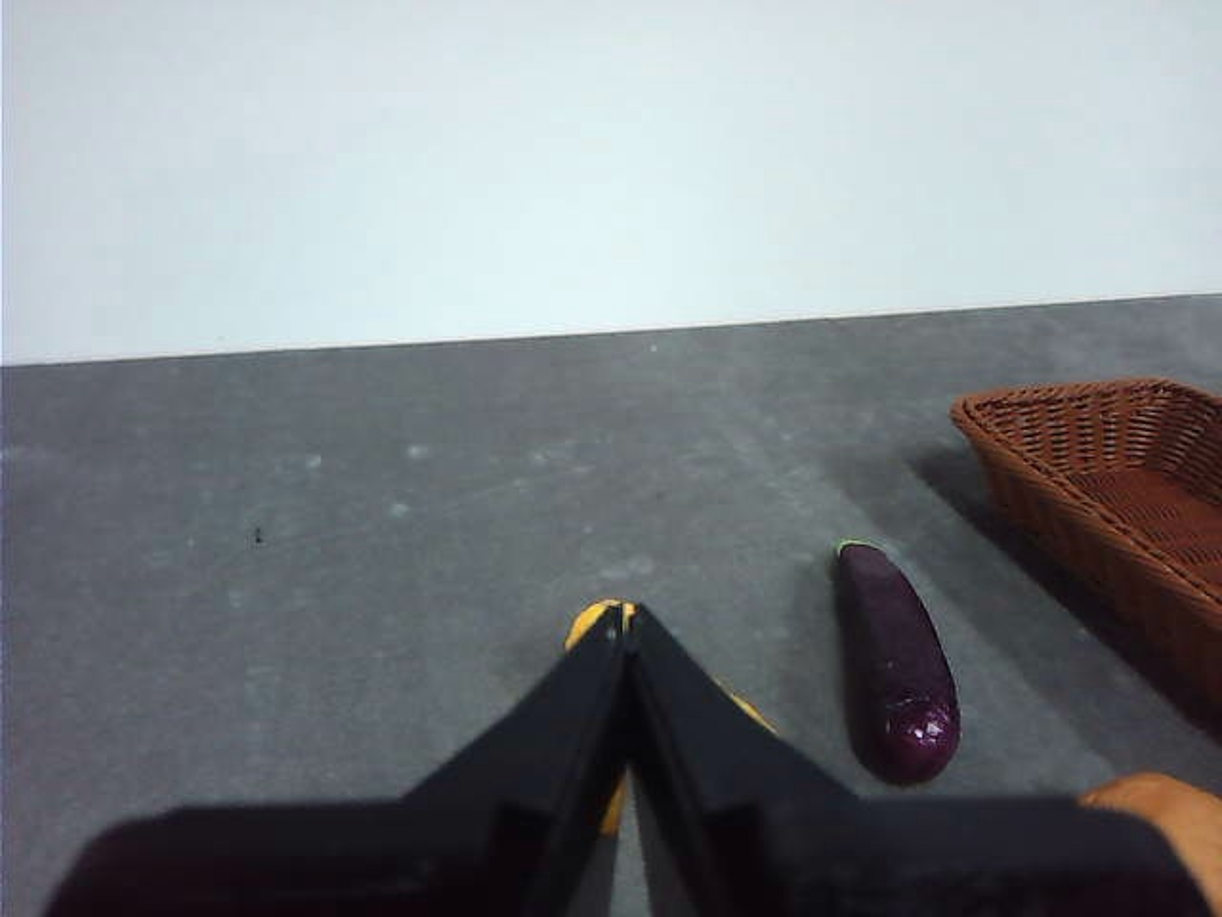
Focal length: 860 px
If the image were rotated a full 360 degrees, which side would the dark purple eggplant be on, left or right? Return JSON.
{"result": "right"}
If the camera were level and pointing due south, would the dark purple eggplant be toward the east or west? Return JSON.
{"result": "west"}
